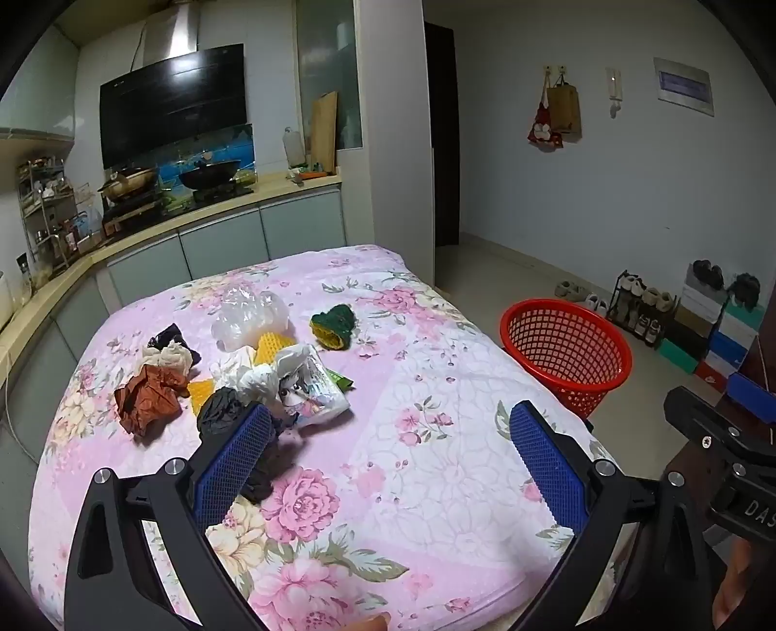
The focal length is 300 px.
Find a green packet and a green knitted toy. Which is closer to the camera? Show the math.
Green packet: at (343, 382), depth ~ 28.2 cm
Green knitted toy: at (332, 327), depth ~ 33.6 cm
Comparison: 28.2 < 33.6
Answer: green packet
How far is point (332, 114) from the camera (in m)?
1.06
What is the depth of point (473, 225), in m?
2.46
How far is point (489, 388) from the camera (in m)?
0.27
